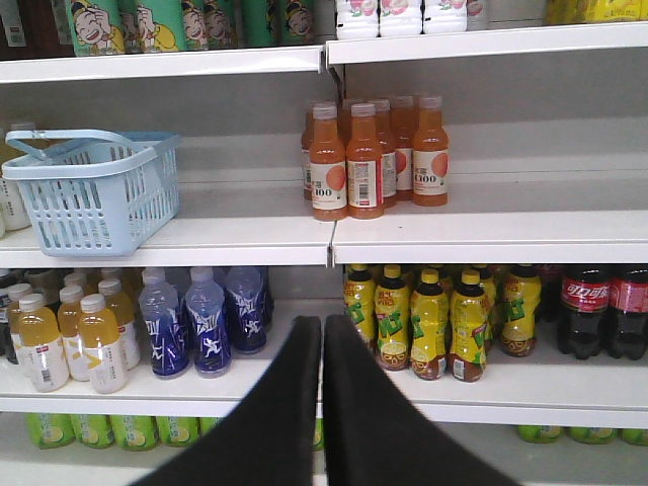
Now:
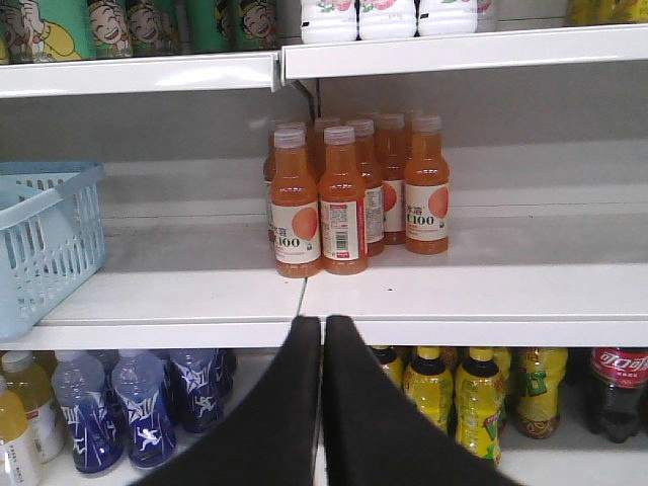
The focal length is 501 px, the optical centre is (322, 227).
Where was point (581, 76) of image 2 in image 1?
[557, 66]
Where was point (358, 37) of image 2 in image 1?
[379, 35]
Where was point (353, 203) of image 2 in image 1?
[373, 162]
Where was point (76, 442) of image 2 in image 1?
[155, 350]
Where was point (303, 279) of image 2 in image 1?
[333, 222]
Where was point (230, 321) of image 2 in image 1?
[281, 246]
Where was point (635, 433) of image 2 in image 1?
[597, 353]
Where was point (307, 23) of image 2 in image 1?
[341, 25]
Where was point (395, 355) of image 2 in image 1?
[403, 284]
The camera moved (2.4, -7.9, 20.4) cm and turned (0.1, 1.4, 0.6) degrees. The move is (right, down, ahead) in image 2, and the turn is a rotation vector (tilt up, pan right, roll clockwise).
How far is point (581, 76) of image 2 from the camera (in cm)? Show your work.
Match in image 1: (557, 66)
Lens distortion: small
Corrected for the turn = (557, 66) rotated by (-0.1, -1.4, -0.6) degrees = (540, 66)
Shift in x = 540 - 581 = -41 px
Pixels from centre = 540 - 322 = 218 px
Depth = (focal length * move right - pixels from centre * move ahead) / shift = (501 * 2.4 - 218 * 20.4) / (-41) = (1202.4 - 4447.2) / (-41) = -3244.8 / (-41) = 79.1 cm
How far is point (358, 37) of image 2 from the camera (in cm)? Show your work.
Match in image 1: (379, 35)
Lens distortion: small
Corrected for the turn = (379, 35) rotated by (-0.1, -1.4, -0.6) degrees = (365, 36)
Shift in x = 365 - 358 = 7 px, too small to triangulate
Estimated depth: about 57.0 cm
